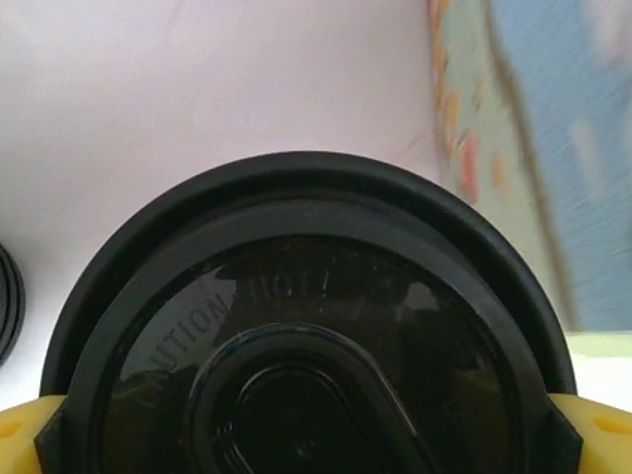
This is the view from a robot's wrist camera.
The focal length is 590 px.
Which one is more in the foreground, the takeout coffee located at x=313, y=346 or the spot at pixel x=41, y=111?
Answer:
takeout coffee located at x=313, y=346
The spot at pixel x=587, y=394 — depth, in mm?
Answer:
317
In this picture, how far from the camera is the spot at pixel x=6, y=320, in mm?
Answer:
270
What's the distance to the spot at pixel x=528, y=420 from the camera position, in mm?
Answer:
86
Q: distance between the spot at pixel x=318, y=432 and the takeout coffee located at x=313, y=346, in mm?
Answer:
12
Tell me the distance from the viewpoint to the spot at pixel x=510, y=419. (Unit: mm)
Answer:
86
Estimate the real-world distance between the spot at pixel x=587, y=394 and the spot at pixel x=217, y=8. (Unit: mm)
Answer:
293
